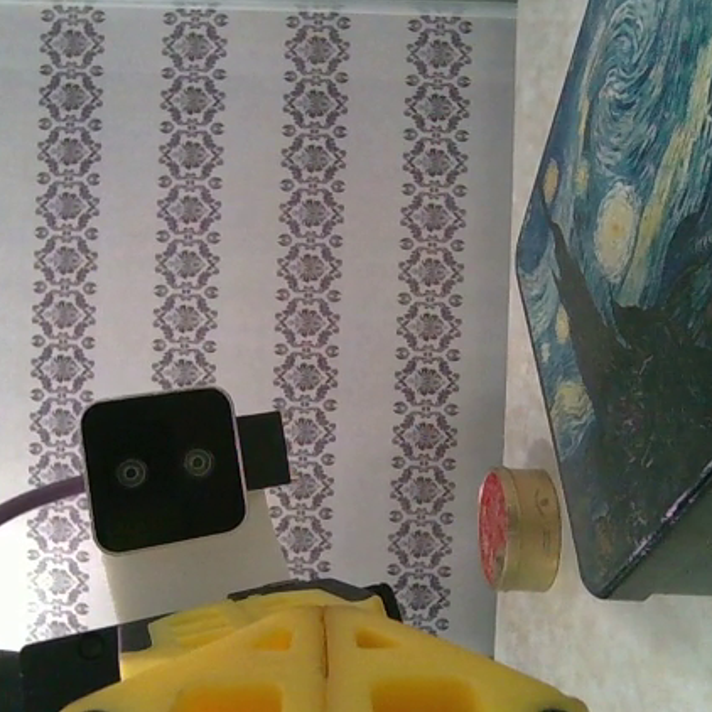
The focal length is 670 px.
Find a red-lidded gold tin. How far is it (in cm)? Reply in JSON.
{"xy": [520, 527], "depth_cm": 49.0}
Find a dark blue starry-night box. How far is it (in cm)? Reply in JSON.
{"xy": [687, 262], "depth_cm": 16.6}
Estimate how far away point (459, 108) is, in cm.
72.1
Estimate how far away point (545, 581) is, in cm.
50.1
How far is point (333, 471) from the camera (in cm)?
73.1
